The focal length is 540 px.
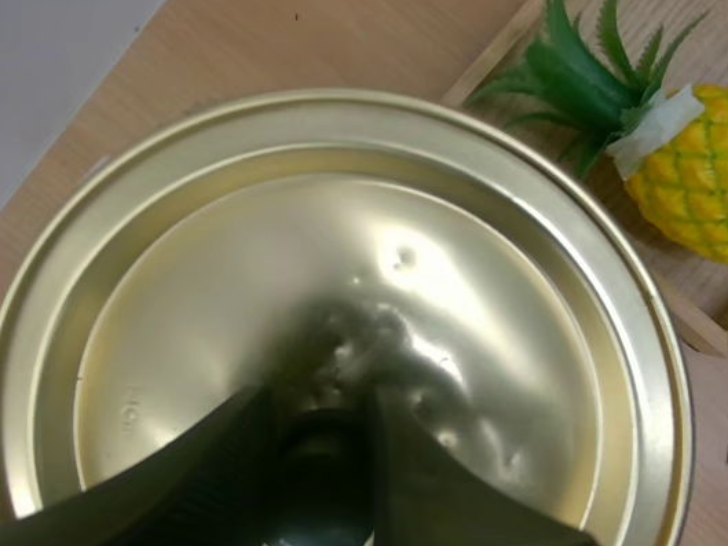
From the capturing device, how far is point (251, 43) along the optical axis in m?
0.267

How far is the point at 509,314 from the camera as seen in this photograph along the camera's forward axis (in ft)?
0.445

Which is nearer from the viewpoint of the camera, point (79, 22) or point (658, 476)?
point (658, 476)

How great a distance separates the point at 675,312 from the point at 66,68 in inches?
12.11

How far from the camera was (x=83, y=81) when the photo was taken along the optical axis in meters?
0.275

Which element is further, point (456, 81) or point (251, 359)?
point (456, 81)

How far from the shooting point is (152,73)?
27.4 centimetres

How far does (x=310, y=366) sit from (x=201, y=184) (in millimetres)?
55

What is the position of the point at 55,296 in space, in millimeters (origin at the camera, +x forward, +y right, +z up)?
(142, -80, -6)

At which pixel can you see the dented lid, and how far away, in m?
(483, 299), 0.136 m

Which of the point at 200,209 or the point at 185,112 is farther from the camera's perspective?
the point at 185,112

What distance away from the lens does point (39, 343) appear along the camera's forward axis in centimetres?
14.2

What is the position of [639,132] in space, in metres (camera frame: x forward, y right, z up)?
(0.184, 0.096, 0.049)

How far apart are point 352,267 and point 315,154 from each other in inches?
1.19

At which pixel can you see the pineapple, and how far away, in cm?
(725, 169), 17.5 cm

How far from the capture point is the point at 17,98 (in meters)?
0.280

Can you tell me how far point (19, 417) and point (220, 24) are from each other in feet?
0.678

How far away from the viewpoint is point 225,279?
141 mm

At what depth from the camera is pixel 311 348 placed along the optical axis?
139 mm
